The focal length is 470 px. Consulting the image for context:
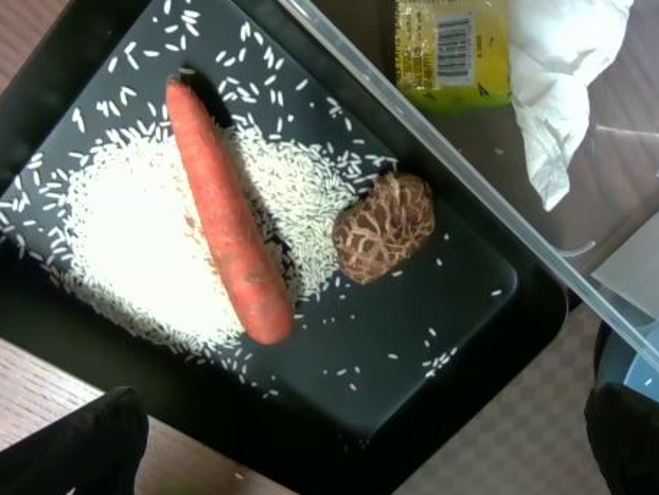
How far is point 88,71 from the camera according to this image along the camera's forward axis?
219mm

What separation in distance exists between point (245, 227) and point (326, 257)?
5.2 cm

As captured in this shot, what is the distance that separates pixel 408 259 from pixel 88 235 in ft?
0.556

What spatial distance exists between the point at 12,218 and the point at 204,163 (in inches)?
4.05

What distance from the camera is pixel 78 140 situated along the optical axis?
9.10 inches

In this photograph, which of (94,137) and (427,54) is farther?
(94,137)

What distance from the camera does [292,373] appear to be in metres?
0.287

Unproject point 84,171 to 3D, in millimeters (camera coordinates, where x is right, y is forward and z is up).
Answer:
(-118, 236, 37)

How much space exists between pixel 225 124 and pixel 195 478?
0.224 metres

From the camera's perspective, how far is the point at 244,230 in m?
0.230

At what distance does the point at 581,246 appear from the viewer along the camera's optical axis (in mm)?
279

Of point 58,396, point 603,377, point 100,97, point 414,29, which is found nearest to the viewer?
point 414,29

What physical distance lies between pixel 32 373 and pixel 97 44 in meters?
0.181

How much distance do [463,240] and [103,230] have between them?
0.637 ft

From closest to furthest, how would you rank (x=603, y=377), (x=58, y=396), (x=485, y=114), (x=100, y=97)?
1. (x=100, y=97)
2. (x=485, y=114)
3. (x=58, y=396)
4. (x=603, y=377)

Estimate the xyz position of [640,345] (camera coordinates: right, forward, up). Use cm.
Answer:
(13.7, 19.4, -4.3)

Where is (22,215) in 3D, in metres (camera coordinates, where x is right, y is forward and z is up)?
(-0.150, 0.241, 0.016)

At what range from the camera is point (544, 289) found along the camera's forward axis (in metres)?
0.263

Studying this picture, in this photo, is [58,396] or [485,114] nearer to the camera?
[485,114]

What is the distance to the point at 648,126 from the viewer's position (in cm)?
25.8

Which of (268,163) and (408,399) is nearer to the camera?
(268,163)

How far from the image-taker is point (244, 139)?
237 millimetres

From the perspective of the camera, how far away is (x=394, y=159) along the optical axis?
247 millimetres
